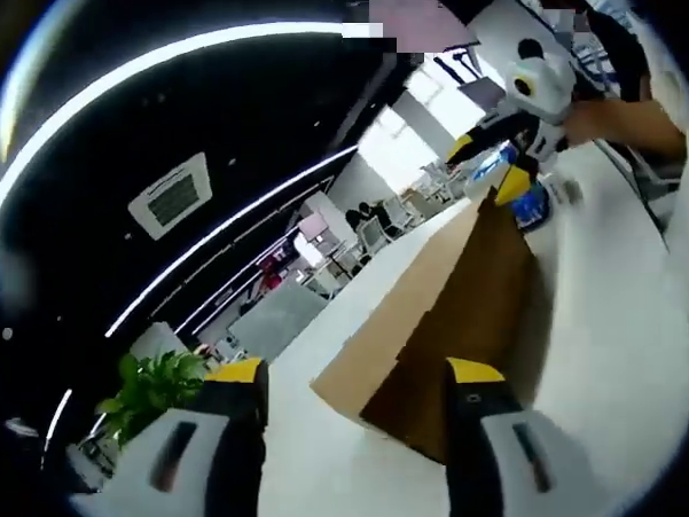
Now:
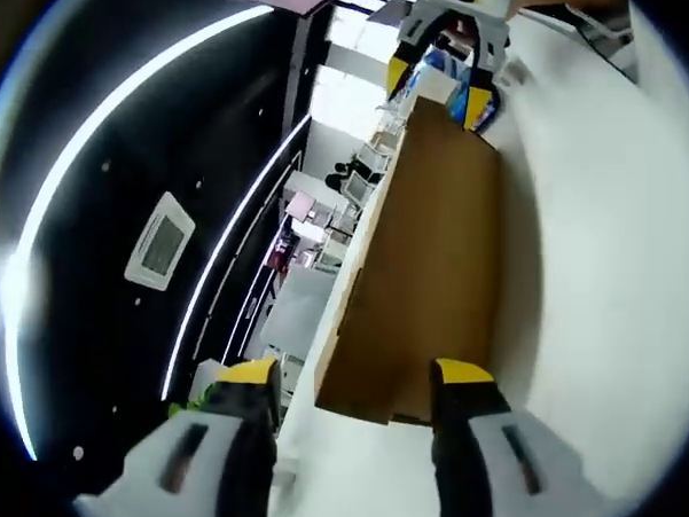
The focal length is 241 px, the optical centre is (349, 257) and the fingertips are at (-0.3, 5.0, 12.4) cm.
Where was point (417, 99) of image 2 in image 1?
[490, 188]
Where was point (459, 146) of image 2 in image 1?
[504, 238]
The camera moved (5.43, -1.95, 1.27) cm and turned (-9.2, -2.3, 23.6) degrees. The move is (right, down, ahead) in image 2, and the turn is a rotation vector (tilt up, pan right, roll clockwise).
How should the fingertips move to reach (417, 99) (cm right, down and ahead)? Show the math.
Match in image 1: (490, 188)
Lens distortion: too large to triangulate
Estimated depth ~ 20.5 cm
Right of the camera ~ 7.1 cm
Down from the camera ~ -16.6 cm
From the fingertips = (right, down, depth) - fingertips = (7.1, -16.6, 20.5) - (-0.3, 5.0, 12.4) = (7.4, -21.6, 8.1) cm
Would closing now pinch that exact spot? no
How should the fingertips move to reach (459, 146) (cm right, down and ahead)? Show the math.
Match in image 1: (504, 238)
Lens distortion: too large to triangulate
Estimated depth ~ 19.9 cm
Right of the camera ~ 10.6 cm
Down from the camera ~ -10.9 cm
From the fingertips = (right, down, depth) - fingertips = (10.6, -10.9, 19.9) - (-0.3, 5.0, 12.4) = (10.9, -15.9, 7.5) cm
Would closing now pinch that exact spot? no
